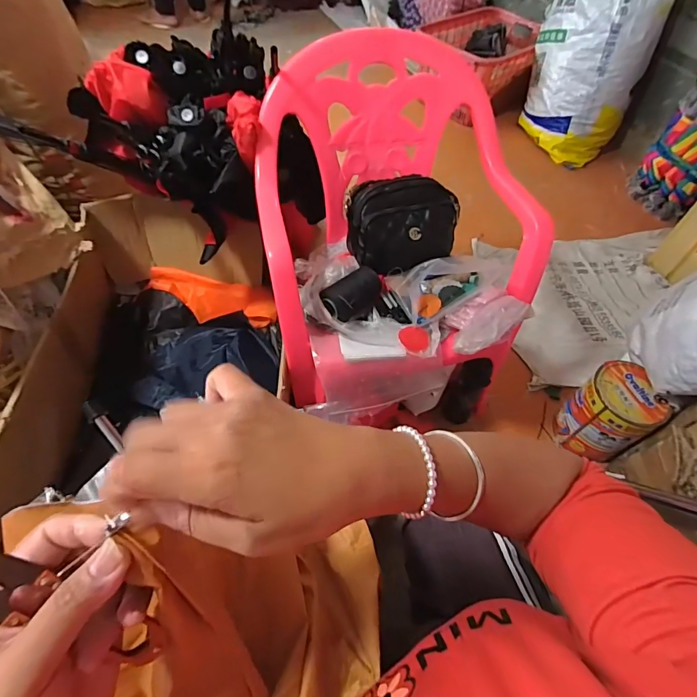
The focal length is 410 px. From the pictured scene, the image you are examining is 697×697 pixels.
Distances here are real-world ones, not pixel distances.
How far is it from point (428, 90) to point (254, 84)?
0.309 m

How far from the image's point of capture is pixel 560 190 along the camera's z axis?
60.74 inches

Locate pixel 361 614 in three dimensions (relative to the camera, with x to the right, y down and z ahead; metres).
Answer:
(0.012, 0.225, 0.350)

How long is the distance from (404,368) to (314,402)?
20.5 centimetres

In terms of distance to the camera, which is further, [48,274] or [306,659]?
[48,274]

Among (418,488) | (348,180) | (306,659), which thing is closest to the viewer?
(418,488)

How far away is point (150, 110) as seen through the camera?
2.294 feet

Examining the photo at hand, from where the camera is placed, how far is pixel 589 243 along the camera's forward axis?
4.363 ft

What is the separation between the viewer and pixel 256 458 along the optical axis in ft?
0.641

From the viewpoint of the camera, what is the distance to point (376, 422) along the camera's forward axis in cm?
83.3

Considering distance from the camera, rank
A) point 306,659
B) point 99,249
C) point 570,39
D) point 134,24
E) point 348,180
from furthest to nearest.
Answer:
point 134,24
point 570,39
point 99,249
point 348,180
point 306,659

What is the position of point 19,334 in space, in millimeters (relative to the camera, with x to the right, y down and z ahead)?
(-578, -26, 742)

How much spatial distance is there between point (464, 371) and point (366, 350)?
24.6 cm

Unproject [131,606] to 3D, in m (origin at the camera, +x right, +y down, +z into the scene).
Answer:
(-0.108, 0.129, 0.210)

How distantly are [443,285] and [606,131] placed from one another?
4.429 feet

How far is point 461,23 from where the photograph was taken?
1.784 meters

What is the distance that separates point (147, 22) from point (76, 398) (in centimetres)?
219.9

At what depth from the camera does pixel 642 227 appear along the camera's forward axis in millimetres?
1341

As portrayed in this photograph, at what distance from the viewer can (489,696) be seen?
216 mm

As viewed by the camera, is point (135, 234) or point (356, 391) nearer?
point (356, 391)

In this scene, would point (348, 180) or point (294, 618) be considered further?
point (348, 180)

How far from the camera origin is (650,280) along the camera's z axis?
1.193 metres

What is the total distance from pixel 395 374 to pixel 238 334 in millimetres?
497
